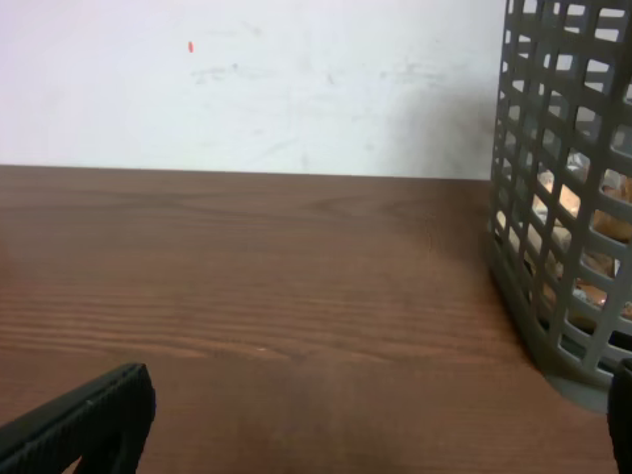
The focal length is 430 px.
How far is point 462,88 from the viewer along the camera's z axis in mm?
543

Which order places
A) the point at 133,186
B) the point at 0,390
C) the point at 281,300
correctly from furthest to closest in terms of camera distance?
the point at 133,186 > the point at 281,300 > the point at 0,390

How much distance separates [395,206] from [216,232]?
22.0 centimetres

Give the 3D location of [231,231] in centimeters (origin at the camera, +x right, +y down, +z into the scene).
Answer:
(-9.3, -0.6, 48.6)

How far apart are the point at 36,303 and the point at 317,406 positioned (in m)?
0.263

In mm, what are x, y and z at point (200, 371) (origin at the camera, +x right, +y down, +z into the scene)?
(-82, 97, 313)

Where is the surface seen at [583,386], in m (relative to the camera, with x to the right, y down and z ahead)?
(0.178, 0.100, 0.267)

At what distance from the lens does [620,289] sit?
0.699 feet

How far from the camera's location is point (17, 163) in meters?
0.647

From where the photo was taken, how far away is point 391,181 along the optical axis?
602mm

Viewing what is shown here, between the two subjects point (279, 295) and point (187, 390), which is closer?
point (187, 390)

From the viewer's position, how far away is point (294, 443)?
0.863ft

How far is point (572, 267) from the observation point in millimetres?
235

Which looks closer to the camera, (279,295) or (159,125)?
(279,295)

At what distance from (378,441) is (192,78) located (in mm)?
490

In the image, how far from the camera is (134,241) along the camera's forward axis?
0.467m

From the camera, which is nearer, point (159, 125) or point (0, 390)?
point (0, 390)

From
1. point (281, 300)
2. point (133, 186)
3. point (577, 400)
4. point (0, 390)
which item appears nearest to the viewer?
point (577, 400)

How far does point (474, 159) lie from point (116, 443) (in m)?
0.590

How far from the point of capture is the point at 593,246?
0.218m

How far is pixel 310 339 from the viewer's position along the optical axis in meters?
0.340

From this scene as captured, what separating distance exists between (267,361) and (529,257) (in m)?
0.209

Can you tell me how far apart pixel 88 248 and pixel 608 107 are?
0.460m
